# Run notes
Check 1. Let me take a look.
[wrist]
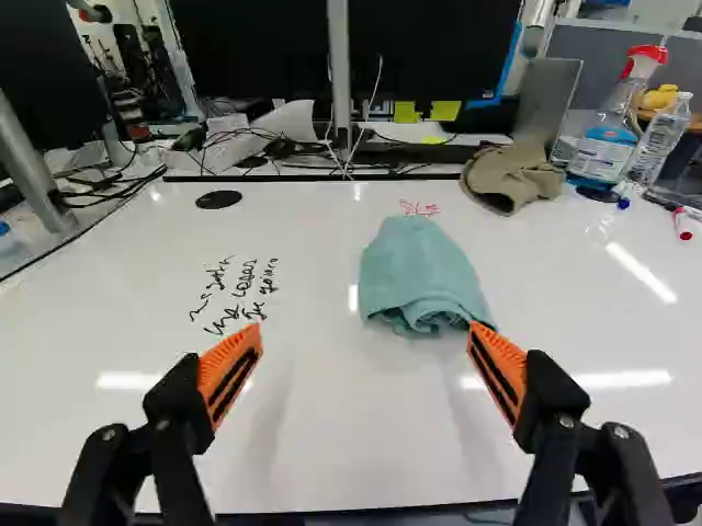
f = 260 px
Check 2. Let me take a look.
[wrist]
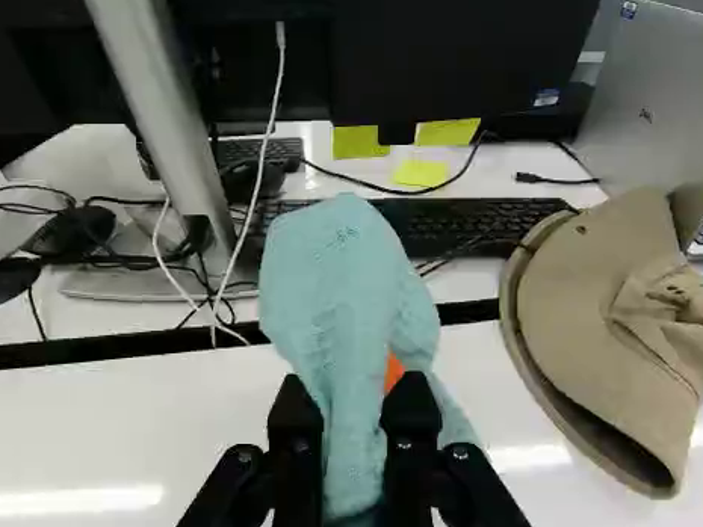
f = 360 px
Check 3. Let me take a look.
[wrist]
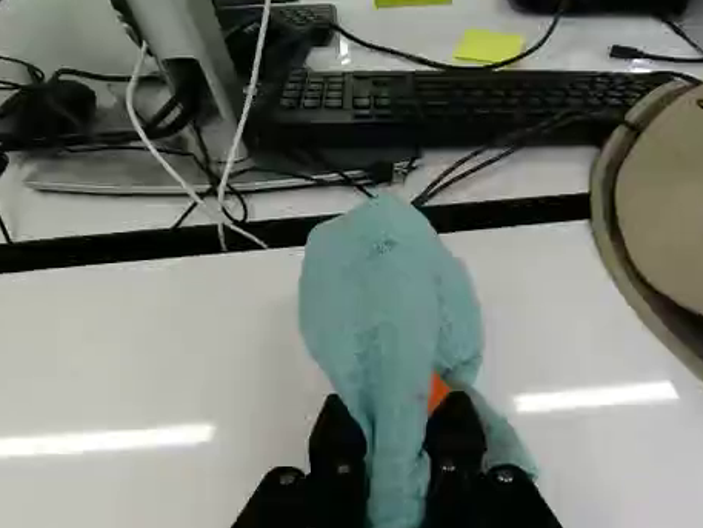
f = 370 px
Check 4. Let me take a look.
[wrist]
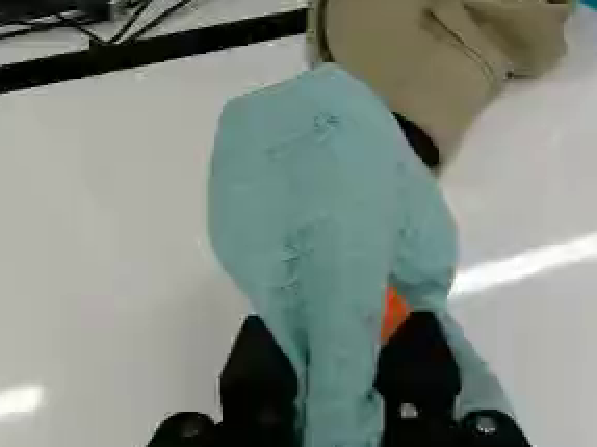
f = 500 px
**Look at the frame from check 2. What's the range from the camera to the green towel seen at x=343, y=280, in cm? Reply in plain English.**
In camera coordinates, the green towel seen at x=343, y=280 has a depth of 12.7 cm.

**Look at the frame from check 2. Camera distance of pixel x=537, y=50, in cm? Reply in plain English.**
The camera's distance to pixel x=537, y=50 comes out to 38.3 cm.

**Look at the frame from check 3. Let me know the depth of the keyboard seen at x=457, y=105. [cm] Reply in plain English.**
The distance between the lens and the keyboard seen at x=457, y=105 is 33.9 cm.

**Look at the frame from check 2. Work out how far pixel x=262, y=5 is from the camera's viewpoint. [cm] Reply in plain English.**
Relative to the camera, pixel x=262, y=5 sits at a depth of 31.4 cm.

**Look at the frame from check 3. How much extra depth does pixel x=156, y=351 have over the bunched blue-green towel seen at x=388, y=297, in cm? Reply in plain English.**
From the viewpoint, pixel x=156, y=351 is farther than the bunched blue-green towel seen at x=388, y=297 by approximately 10.5 cm.

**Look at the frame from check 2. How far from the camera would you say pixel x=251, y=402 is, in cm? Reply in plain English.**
Pixel x=251, y=402 has a depth from the camera of 29.4 cm.

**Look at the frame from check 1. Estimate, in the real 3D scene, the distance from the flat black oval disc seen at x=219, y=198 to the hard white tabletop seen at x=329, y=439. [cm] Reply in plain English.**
The segment joining the flat black oval disc seen at x=219, y=198 and the hard white tabletop seen at x=329, y=439 has a length of 50.6 cm.

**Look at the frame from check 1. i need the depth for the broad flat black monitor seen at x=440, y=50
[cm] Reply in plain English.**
The depth of the broad flat black monitor seen at x=440, y=50 is 60.1 cm.

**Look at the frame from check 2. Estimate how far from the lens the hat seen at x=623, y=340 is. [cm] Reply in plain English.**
From the look of it, the hat seen at x=623, y=340 is 31.2 cm from the camera.

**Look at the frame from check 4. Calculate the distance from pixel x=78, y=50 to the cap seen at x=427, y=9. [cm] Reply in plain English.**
Pixel x=78, y=50 and the cap seen at x=427, y=9 sit about 28.0 cm from each other.

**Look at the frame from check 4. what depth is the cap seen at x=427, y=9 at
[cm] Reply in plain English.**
The cap seen at x=427, y=9 has a depth from the camera of 37.6 cm.

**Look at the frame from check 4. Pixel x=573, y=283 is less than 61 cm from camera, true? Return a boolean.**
true

